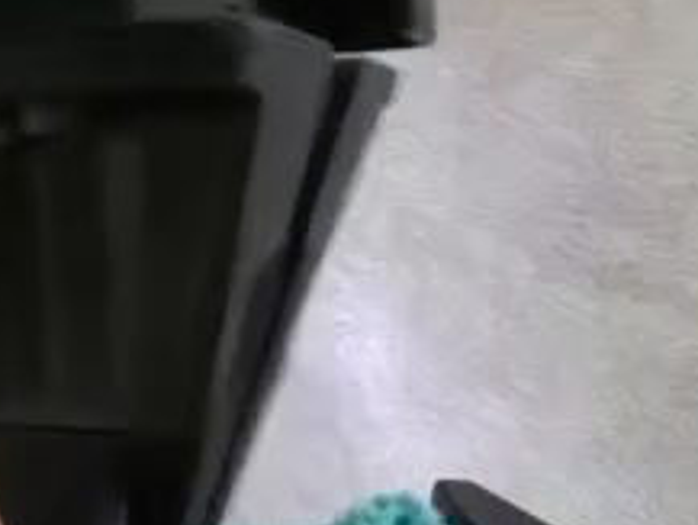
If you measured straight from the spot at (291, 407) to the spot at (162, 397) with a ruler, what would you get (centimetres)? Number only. 14.5
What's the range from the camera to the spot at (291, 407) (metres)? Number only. 0.244
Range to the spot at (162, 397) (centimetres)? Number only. 10.1
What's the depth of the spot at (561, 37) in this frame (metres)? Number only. 0.263
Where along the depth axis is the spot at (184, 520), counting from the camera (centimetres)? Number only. 10.5
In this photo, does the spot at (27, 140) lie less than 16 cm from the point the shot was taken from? yes
